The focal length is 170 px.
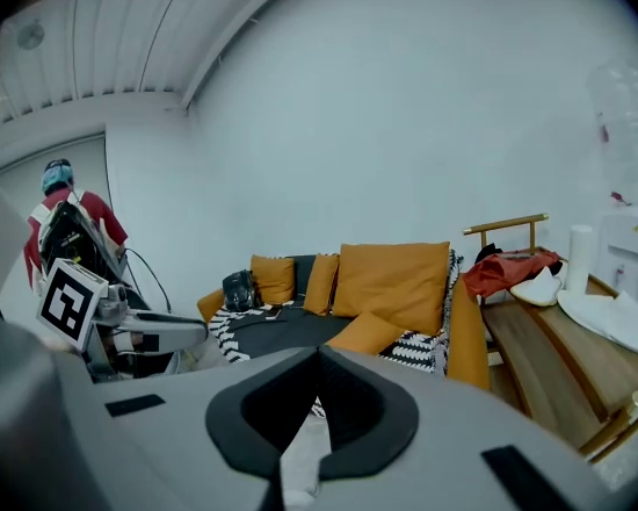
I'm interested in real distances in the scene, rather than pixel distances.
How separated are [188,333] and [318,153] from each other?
1021mm

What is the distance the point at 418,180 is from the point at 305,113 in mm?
745

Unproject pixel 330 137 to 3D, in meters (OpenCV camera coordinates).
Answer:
(0.060, -0.640, 0.851)

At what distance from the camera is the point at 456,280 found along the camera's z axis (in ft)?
2.098

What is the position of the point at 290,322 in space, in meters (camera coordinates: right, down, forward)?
(-0.162, 0.381, 0.954)

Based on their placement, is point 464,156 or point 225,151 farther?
point 225,151

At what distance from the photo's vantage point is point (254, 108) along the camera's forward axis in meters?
1.053

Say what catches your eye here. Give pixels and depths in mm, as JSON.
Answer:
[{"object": "cushion", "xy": [367, 335], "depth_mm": 570}]

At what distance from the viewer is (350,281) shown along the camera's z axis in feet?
2.733

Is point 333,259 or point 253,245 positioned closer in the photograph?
point 333,259

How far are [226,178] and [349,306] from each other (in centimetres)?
155.7

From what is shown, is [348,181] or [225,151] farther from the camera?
[225,151]

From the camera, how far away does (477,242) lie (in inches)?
24.39

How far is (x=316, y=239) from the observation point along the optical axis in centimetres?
111.3

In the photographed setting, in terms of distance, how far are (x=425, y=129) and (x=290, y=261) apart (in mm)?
1081

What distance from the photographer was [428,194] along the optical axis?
0.690 metres

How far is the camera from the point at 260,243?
1443 mm

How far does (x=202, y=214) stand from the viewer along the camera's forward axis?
5.845 ft
